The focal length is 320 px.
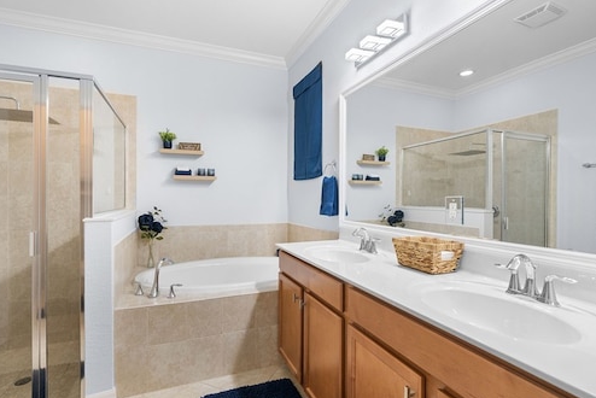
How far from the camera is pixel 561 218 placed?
1.07m

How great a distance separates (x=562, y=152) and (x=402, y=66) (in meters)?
0.92

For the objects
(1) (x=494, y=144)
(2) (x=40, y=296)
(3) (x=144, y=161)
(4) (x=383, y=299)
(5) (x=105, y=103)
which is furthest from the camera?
(3) (x=144, y=161)

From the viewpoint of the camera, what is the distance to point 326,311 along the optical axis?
4.84ft

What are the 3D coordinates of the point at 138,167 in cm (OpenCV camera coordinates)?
(-143, -29, 283)

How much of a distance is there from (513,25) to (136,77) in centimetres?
281

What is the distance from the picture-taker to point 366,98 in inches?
80.0

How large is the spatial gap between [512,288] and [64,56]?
134 inches

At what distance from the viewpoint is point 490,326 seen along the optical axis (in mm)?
1038

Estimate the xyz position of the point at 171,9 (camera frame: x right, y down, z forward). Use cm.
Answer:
(-97, -147, 244)

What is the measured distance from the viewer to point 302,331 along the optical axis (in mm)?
1749

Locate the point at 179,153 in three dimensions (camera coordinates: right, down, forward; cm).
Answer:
(-109, -42, 292)

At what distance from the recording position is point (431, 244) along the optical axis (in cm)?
138

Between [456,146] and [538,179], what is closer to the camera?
[538,179]

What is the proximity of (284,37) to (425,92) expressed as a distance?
1.72 metres

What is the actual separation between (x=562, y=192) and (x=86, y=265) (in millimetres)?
2205

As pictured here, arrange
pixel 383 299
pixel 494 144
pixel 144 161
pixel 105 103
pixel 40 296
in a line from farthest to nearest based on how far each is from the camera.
1. pixel 144 161
2. pixel 105 103
3. pixel 40 296
4. pixel 494 144
5. pixel 383 299

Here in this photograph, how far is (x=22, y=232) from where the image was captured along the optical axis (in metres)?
1.81

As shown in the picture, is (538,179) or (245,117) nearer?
(538,179)

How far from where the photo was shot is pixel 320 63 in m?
2.60

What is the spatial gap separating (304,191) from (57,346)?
2.05 m

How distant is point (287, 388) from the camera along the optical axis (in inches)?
76.1

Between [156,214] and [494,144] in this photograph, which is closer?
[494,144]
